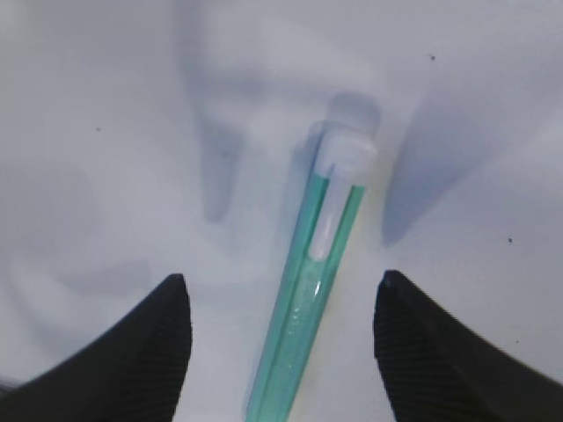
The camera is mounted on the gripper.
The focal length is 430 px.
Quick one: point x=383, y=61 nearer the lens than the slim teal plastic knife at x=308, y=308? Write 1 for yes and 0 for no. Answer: 1
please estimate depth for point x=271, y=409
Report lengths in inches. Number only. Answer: 6.2
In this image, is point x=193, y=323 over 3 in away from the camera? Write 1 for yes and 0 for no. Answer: 1
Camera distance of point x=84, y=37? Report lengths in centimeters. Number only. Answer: 12.0
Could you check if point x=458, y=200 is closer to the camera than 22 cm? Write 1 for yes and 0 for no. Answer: 1
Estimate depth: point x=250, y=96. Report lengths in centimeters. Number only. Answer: 12.1
